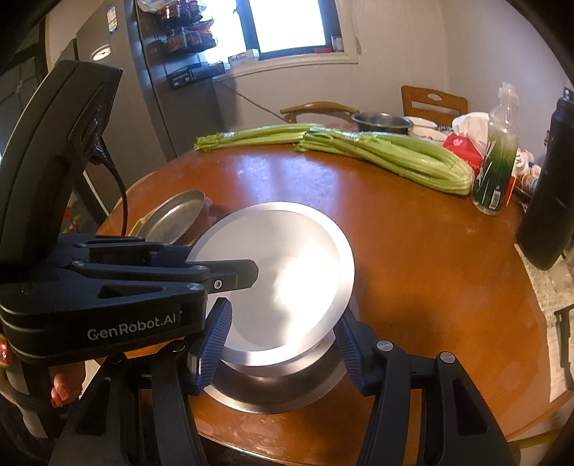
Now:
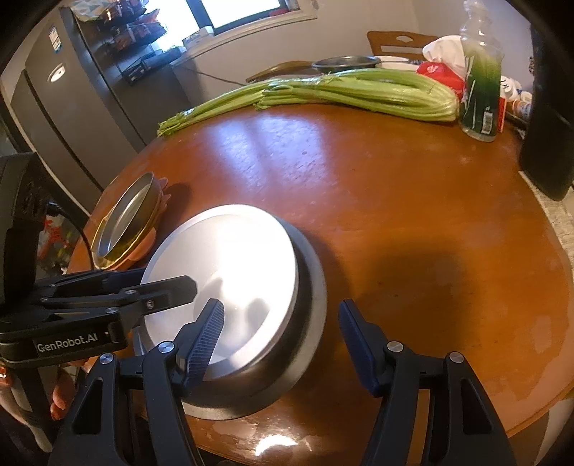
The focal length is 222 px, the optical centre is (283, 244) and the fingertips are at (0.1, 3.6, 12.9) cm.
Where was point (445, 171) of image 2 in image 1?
[451, 239]
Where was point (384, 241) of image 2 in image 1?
[385, 291]
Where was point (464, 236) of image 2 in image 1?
[457, 295]
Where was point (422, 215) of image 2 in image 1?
[427, 275]
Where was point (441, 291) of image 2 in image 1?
[434, 335]
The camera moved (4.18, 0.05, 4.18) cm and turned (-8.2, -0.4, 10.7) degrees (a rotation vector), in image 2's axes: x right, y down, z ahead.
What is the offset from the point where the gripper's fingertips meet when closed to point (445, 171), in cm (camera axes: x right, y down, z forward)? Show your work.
In image 1: (451, 239)
Lens distortion: too large to triangulate
Depth ≈ 18.9 cm
Right of the camera ≈ 18.2 cm
Down from the camera ≈ -8.2 cm
From the fingertips = (right, down, depth) − fingertips = (18.2, -8.2, 18.9) − (0.1, 3.6, 12.9) = (18.1, -11.8, 6.0) cm
If I closed now, would that point be between the fingertips? no
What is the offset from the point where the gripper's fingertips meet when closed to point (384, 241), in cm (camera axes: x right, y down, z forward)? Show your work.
In image 1: (385, 291)
Lens distortion: too large to triangulate
Depth ≈ 16.8 cm
Right of the camera ≈ 8.2 cm
Down from the camera ≈ -0.2 cm
From the fingertips = (right, down, depth) − fingertips = (8.2, -0.2, 16.8) − (0.1, 3.6, 12.9) = (8.1, -3.8, 3.9) cm
If I closed now, would that point be between the fingertips? no
